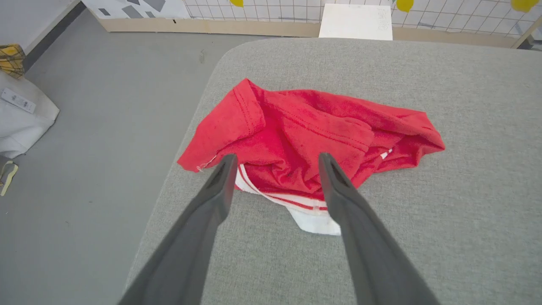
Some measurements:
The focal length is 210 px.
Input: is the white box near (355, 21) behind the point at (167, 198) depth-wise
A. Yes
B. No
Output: A. Yes
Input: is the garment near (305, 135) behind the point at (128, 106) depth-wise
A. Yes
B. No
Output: B. No
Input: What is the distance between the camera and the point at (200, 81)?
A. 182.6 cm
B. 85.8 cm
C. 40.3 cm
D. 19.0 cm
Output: B. 85.8 cm
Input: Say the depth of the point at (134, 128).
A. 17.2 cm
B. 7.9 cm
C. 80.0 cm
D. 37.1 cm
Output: C. 80.0 cm
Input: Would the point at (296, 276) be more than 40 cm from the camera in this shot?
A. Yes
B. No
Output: B. No
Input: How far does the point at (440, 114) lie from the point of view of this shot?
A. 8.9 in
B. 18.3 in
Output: A. 8.9 in
